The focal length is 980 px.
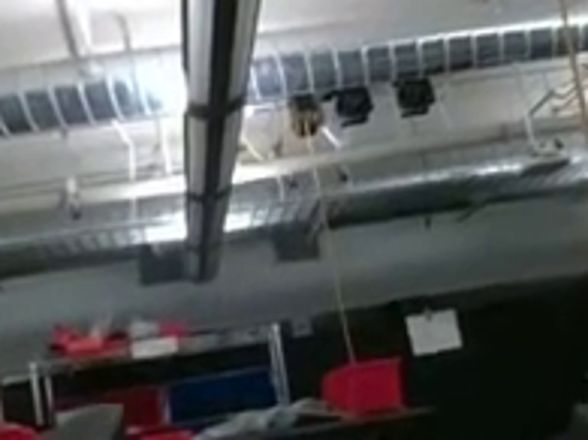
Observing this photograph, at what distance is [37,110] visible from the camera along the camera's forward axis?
3.81m

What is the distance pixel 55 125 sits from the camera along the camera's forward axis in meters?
3.91

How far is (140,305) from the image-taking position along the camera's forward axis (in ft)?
17.27

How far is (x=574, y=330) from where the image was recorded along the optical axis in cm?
503.4

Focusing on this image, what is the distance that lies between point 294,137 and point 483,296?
4.220ft

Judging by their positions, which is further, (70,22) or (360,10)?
(360,10)

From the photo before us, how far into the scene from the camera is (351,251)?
530.3 cm

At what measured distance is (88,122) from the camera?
3918 mm

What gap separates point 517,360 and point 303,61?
198.1 centimetres

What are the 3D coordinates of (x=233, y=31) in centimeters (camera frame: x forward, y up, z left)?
(256.3, 49.0, 16.2)

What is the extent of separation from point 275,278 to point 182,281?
1.676 ft

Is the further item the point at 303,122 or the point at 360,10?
the point at 303,122

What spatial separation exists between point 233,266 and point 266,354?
1066 millimetres

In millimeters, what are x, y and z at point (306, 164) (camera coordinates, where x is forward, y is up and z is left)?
(5007, 279, -54)

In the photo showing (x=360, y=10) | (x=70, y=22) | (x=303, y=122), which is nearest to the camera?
(x=70, y=22)

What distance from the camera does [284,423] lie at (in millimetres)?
2305

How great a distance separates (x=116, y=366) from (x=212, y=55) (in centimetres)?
186.1

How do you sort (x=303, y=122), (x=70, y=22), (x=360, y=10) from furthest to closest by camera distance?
(x=303, y=122), (x=360, y=10), (x=70, y=22)

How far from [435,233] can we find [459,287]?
331 mm

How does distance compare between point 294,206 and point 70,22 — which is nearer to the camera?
point 70,22

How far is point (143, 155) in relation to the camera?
4839mm

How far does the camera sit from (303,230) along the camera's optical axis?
17.483 ft

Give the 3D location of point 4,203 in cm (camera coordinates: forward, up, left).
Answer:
(505.0, 8.4, 153.0)
